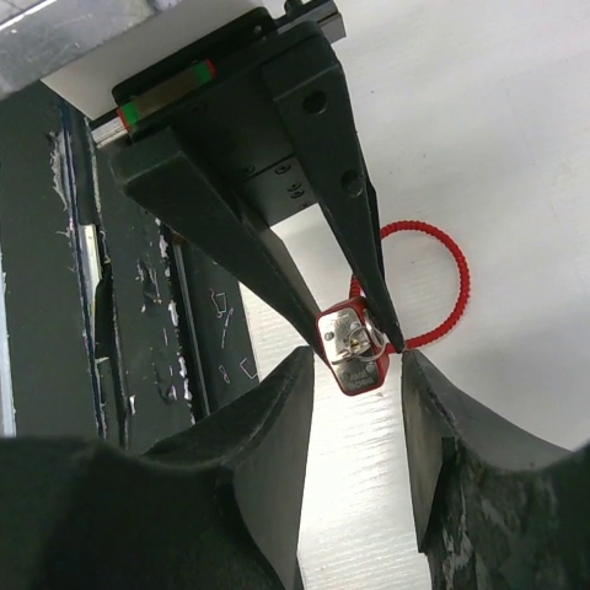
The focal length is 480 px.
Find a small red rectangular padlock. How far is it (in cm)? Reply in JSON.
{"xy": [353, 343], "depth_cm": 17.1}
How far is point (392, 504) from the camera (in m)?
0.26
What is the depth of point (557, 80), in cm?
28.9
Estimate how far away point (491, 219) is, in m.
0.28
